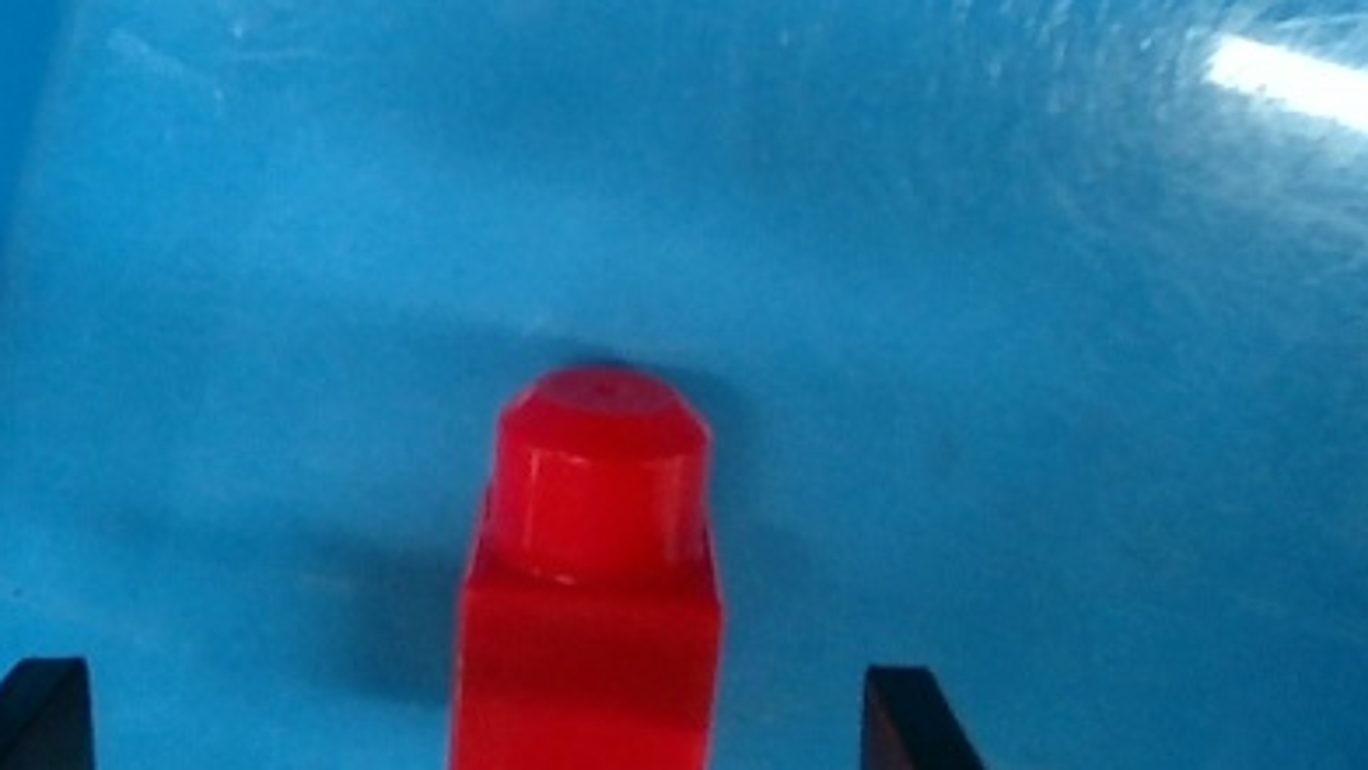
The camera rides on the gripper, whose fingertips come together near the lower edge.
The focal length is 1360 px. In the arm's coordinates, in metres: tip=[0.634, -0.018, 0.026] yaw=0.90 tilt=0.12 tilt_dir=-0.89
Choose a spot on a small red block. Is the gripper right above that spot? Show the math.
Small red block: at (586, 645)
Going straight down, the gripper lands at: (475, 752)
Offset right in the picture ≈ 0.014 m
Offset up in the picture ≈ 0.015 m
Picture right, in the arm's axes = (cos(yaw), sin(yaw)) = (cos(0.90), sin(0.90)) = (0.622, 0.783)
Picture up, in the arm's axes = (-sin(yaw), cos(yaw)) = (-0.783, 0.622)
Move = offset right · picture right + offset up · picture up = 0.014 · (0.622, 0.783) + 0.015 · (-0.783, 0.622) = (-0.003, 0.020) m
Goal = tip + move = (0.634, -0.018) + (-0.003, 0.020) = (0.631, 0.002) m
Length of the move = √((-0.003)² + 0.020²) = 0.02022 m
Lined up (within 0.02 m)? 0.02022 ≥ 0.02, so no
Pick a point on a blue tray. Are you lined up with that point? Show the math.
Blue tray: at (830, 15)
Going straight down, the gripper lands at: (475, 752)
Offset right in the picture ≈ 0.045 m
Offset up in the picture ≈ 0.086 m
Picture right, in the arm's axes = (cos(yaw), sin(yaw)) = (cos(0.90), sin(0.90)) = (0.622, 0.783)
Picture up, in the arm's axes = (-sin(yaw), cos(yaw)) = (-0.783, 0.622)
Move = offset right · picture right + offset up · picture up = 0.045 · (0.622, 0.783) + 0.086 · (-0.783, 0.622) = (-0.039, 0.089) m
Goal = tip + move = (0.634, -0.018) + (-0.039, 0.089) = (0.595, 0.071) m
Length of the move = √((-0.039)² + 0.089²) = 0.097 m
Lined up (within 0.02 m)? 0.097 ≥ 0.02, so no
